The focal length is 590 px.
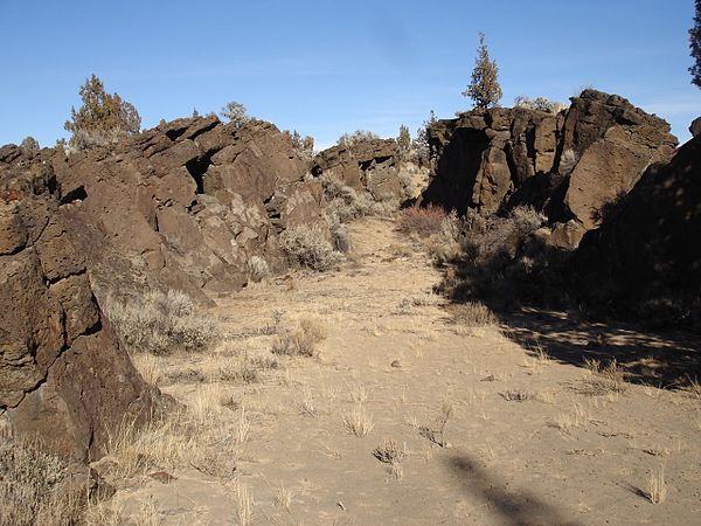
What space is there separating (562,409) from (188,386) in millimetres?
4885

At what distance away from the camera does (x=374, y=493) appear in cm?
491

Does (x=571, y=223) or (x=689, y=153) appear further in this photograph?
(x=571, y=223)

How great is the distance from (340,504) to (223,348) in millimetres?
6195

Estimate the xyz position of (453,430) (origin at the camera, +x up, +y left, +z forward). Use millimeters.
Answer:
(-1861, -1148, 6582)

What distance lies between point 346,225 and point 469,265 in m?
11.5

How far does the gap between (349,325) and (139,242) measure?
584cm

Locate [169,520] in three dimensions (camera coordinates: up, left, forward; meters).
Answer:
(-1.83, 1.28, 4.22)

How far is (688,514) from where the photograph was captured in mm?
4367

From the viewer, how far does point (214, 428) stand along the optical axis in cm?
629

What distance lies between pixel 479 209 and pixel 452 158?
552 cm

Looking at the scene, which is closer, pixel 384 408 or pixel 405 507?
pixel 405 507

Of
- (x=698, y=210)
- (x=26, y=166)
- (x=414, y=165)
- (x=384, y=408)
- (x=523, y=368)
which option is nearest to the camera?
(x=26, y=166)

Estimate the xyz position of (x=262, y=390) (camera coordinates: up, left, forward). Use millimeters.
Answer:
(-1748, 1205, 8102)

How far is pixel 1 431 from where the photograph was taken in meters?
4.44

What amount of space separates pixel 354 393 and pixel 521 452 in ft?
8.64

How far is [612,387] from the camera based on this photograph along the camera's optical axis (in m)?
7.92

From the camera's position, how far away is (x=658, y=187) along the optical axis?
41.6 ft

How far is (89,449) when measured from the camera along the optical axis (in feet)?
16.5

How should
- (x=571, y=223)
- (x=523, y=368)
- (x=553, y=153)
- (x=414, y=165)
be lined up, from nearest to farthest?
(x=523, y=368) < (x=571, y=223) < (x=553, y=153) < (x=414, y=165)

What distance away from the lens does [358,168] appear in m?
36.0

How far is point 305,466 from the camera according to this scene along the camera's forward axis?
555 cm
